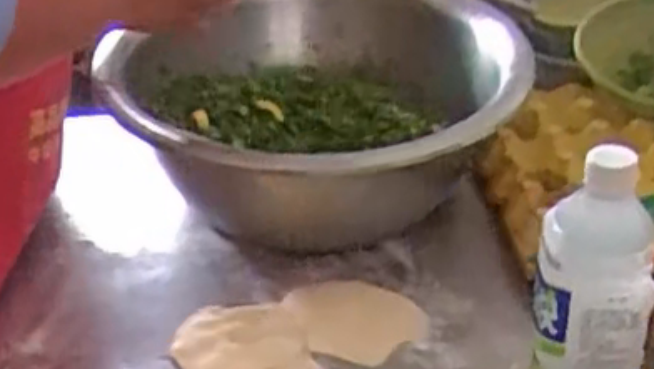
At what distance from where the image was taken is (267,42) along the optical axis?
1.140 m

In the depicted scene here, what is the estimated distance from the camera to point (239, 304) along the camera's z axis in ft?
2.983

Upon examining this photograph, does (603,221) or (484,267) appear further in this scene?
(484,267)

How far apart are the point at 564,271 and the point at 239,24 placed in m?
0.537

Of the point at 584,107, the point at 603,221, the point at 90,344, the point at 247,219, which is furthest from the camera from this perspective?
the point at 584,107

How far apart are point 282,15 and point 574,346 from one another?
1.796 feet

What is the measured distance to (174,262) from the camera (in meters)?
0.971

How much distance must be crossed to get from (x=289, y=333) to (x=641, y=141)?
0.446 metres

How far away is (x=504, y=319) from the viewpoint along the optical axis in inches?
35.64

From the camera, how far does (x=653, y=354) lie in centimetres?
82.3

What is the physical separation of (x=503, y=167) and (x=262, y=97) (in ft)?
0.903

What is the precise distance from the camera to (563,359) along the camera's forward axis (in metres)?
0.739

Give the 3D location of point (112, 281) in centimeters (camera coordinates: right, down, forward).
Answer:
(-20.2, 9.1, 95.8)

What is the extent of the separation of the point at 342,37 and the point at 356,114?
0.114 m

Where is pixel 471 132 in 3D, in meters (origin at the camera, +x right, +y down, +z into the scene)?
(0.123, -0.044, 0.893)

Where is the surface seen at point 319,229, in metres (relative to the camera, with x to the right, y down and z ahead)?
(-0.007, 0.043, 0.970)

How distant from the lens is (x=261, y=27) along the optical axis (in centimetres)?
112.5

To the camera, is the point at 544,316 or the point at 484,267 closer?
the point at 544,316

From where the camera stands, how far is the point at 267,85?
1.135m

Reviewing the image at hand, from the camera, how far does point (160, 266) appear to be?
38.12 inches

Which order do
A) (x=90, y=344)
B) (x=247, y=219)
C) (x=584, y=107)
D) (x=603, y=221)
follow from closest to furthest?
(x=603, y=221) < (x=90, y=344) < (x=247, y=219) < (x=584, y=107)

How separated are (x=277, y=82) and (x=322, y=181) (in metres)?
0.280

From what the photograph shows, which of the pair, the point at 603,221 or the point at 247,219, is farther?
the point at 247,219
